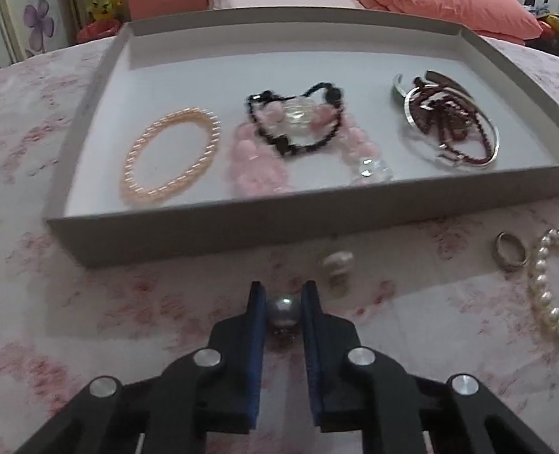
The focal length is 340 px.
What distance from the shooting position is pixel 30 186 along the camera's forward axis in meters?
0.160

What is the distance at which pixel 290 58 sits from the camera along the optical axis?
0.244m

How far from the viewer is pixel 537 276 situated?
0.452 feet

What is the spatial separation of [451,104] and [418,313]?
147 mm

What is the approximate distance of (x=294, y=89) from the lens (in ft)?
0.713

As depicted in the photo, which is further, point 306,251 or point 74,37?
point 74,37

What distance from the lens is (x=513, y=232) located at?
154 millimetres

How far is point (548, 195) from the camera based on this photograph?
16.6 cm

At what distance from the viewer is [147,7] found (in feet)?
4.719

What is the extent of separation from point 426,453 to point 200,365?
0.051 metres

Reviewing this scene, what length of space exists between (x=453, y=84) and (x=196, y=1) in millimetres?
1756

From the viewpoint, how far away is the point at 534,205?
0.167 metres

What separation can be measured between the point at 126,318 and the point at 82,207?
5.6 centimetres

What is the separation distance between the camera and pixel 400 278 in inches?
5.42

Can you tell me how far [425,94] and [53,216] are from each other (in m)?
0.223

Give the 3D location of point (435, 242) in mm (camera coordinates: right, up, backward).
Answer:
(74, -8, -149)

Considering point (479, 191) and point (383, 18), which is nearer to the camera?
point (479, 191)

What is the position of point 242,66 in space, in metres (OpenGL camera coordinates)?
(-0.028, 0.120, -0.234)

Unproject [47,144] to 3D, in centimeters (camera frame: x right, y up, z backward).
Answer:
(-15.4, 5.2, -18.2)

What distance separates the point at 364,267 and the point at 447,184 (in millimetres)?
50

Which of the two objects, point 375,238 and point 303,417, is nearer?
point 303,417

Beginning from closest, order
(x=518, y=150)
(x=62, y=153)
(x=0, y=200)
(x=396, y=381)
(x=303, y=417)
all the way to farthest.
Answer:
(x=396, y=381) → (x=303, y=417) → (x=62, y=153) → (x=0, y=200) → (x=518, y=150)

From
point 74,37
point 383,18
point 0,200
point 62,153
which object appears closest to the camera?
point 62,153
